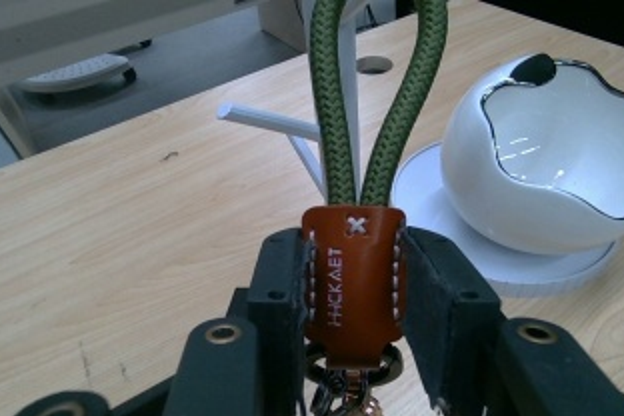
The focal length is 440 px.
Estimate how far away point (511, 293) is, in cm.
29.1
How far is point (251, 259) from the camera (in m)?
0.332
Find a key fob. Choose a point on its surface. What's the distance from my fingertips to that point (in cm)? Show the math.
Where the fingertips would meet: pixel (347, 269), depth: about 11.4 cm
Key fob: pixel (353, 287), depth: about 9.4 cm
Ahead = object depth - fingertip depth = 9.4 - 11.4 = -2.0 cm
Right of the fingertips: about 0.0 cm
Down from the fingertips: about 0.3 cm
Straight-line distance = sqrt(ahead^2 + right^2 + down^2) = sqrt((-2.0)^2 + 0.0^2 + 0.3^2) = 2.0 cm
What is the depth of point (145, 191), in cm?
39.8
